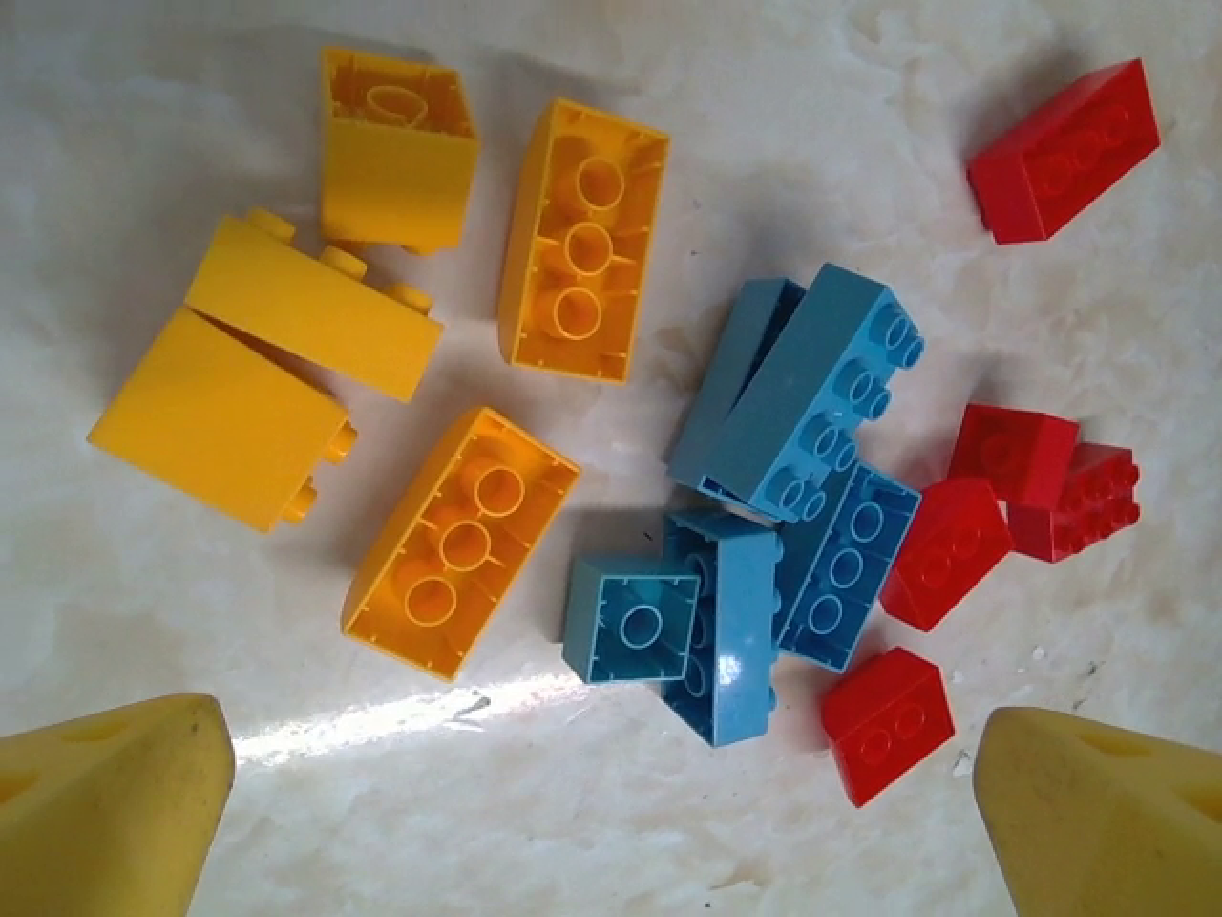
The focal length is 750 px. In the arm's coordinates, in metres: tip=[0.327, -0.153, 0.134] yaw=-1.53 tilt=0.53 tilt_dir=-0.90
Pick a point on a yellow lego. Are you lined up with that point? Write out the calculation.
Yellow lego: pixel (485, 495)
Spot straight below the gripper: (424, 544)
Error right in the image ≈ 0.016 m
Error up in the image ≈ 0.011 m
Image right, in the arm's axes = (cos(yaw), sin(yaw)) = (cos(-1.53), sin(-1.53)) = (0.041, -0.999)
Image up, in the arm's axes = (-sin(yaw), cos(yaw)) = (0.999, 0.041)
Move = error right × image right + error up × image up = 0.016 × (0.041, -0.999) + 0.011 × (0.999, 0.041) = (0.012, -0.016) m
Goal = tip + move = (0.327, -0.153) + (0.012, -0.016) = (0.339, -0.169) m
Length of the move = √(0.012² + (-0.016)²) = 0.02000 m
Lined up (within 0.02 m)? 0.02000 ≥ 0.02, so no
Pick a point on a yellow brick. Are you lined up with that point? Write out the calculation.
Yellow brick: pixel (210, 419)
Spot straight below the gripper: (424, 544)
Error right in the image ≈ -0.045 m
Error up in the image ≈ 0.034 m
Image right, in the arm's axes = (cos(yaw), sin(yaw)) = (cos(-1.53), sin(-1.53)) = (0.041, -0.999)
Image up, in the arm's axes = (-sin(yaw), cos(yaw)) = (0.999, 0.041)
Move = error right × image right + error up × image up = -0.045 × (0.041, -0.999) + 0.034 × (0.999, 0.041) = (0.032, 0.046) m
Goal = tip + move = (0.327, -0.153) + (0.032, 0.046) = (0.359, -0.107) m
Length of the move = √(0.032² + 0.046²) = 0.056 m
Lined up (within 0.02 m)? 0.056 ≥ 0.02, so no
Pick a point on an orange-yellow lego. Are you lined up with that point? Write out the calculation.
Orange-yellow lego: pixel (401, 144)
Spot straight below the gripper: (424, 544)
Error right in the image ≈ -0.005 m
Error up in the image ≈ 0.090 m
Image right, in the arm's axes = (cos(yaw), sin(yaw)) = (cos(-1.53), sin(-1.53)) = (0.041, -0.999)
Image up, in the arm's axes = (-sin(yaw), cos(yaw)) = (0.999, 0.041)
Move = error right × image right + error up × image up = -0.005 × (0.041, -0.999) + 0.090 × (0.999, 0.041) = (0.090, 0.009) m
Goal = tip + move = (0.327, -0.153) + (0.090, 0.009) = (0.417, -0.144) m
Length of the move = √(0.090² + 0.009²) = 0.090 m
Lined up (within 0.02 m)? 0.090 ≥ 0.02, so no
